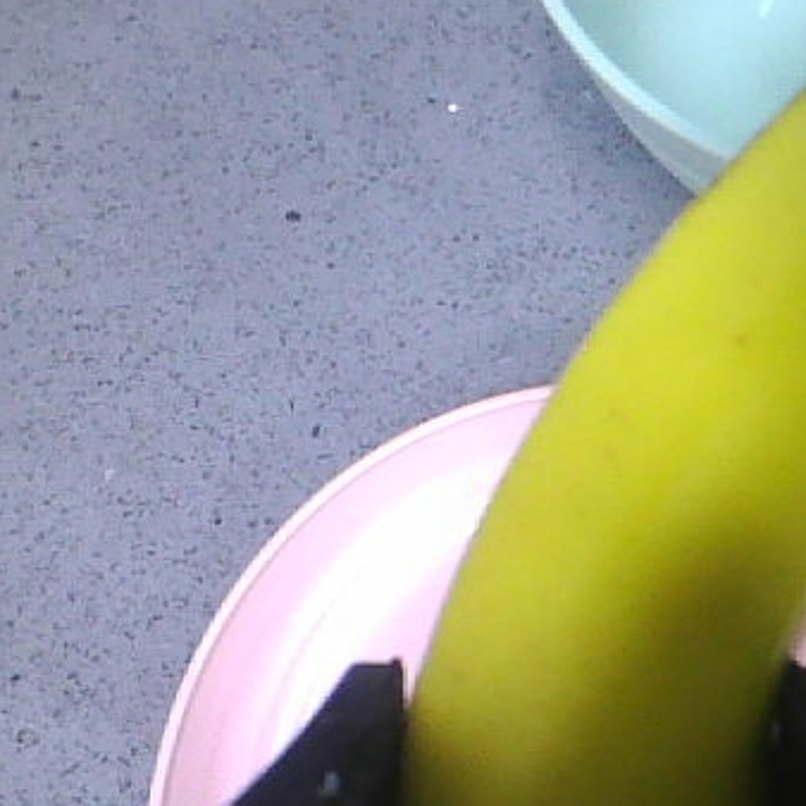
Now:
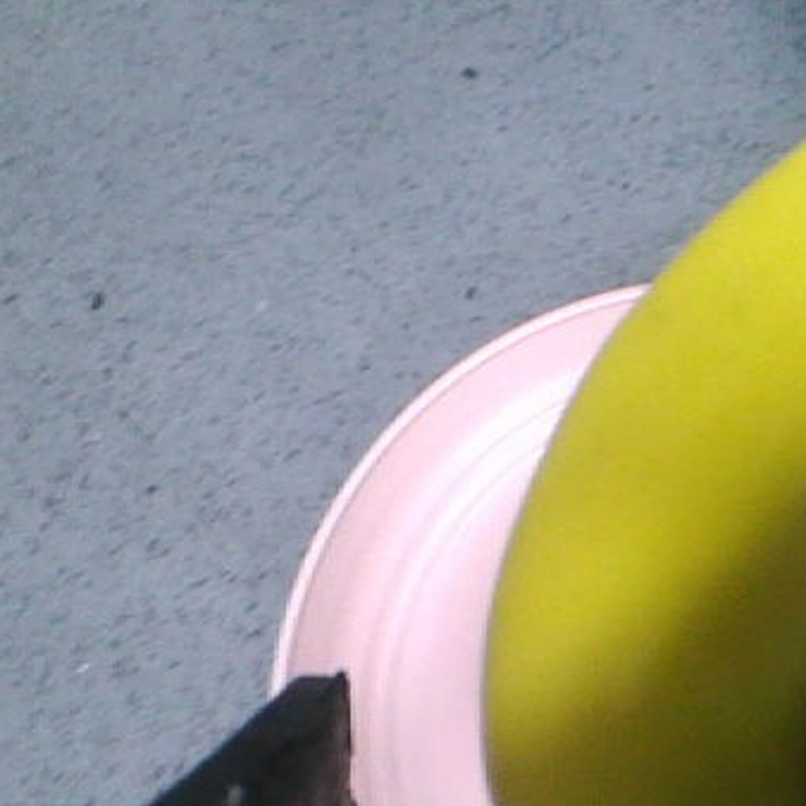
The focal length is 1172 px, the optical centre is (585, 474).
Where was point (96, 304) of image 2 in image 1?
out of view
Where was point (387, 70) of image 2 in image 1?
[212, 223]
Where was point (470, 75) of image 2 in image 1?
[295, 217]
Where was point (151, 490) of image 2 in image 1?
[15, 678]
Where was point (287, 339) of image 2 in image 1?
[138, 504]
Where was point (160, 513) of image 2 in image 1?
[26, 701]
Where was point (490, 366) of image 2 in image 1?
[330, 507]
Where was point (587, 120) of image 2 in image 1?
[411, 246]
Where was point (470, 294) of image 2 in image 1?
[315, 432]
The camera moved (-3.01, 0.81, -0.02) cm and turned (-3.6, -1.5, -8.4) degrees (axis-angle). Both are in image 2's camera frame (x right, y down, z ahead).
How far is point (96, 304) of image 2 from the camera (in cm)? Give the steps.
In image 1: out of view, so can't triangulate
Depth by eye ≈ 34.3 cm
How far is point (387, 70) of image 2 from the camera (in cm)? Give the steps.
In image 1: (212, 223)
Lens distortion: small
Corrected for the turn = (212, 223) rotated by (3.6, 1.5, 8.4) degrees = (286, 97)
Disparity in x = 286 - 387 = -101 px
Pixels from centre = 286 - 585 = -299 px
Depth = (focal length × move right - pixels from centre × move ahead) / disparity = (1172 × (-3.01) - (-299) × (-0.02)) / (-101) = (-3527.72 - 5.98) / (-101) = -3533.7 / (-101) = 35.0 cm
